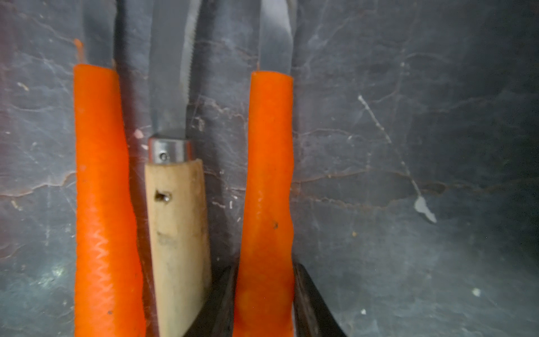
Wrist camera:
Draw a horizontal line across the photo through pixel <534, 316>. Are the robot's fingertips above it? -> Yes.
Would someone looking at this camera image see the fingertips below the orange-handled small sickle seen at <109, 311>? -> No.
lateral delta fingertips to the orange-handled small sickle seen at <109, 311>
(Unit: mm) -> 67 mm left, roughly.
